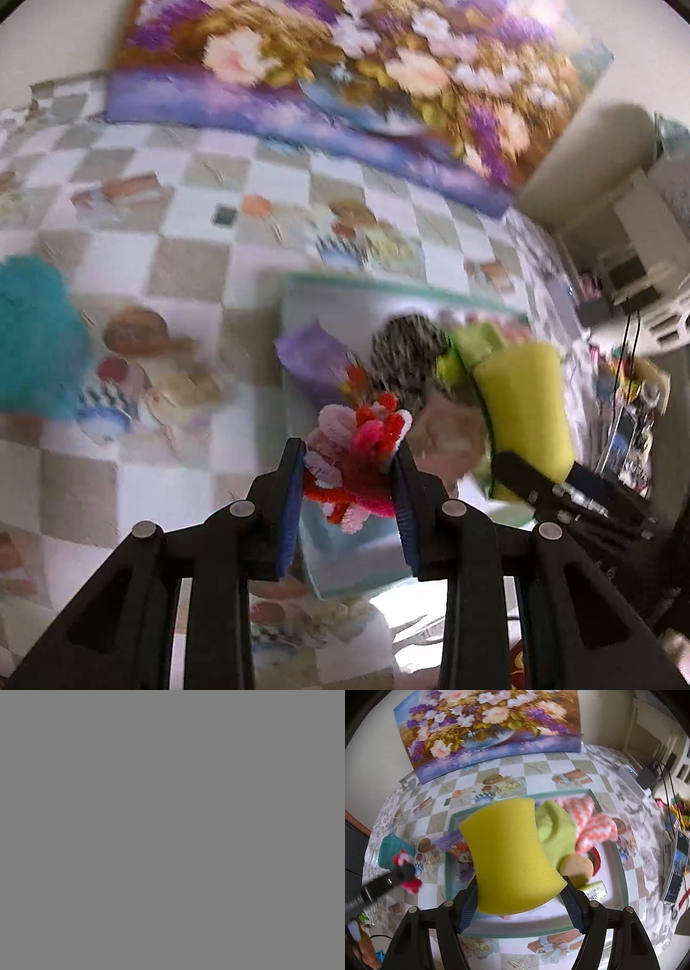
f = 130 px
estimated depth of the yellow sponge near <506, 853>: 3.8 in
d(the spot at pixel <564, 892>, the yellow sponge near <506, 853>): 2.2 in
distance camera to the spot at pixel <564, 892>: 3.9 in
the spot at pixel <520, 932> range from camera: 6.8 in
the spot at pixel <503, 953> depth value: 6.4 in
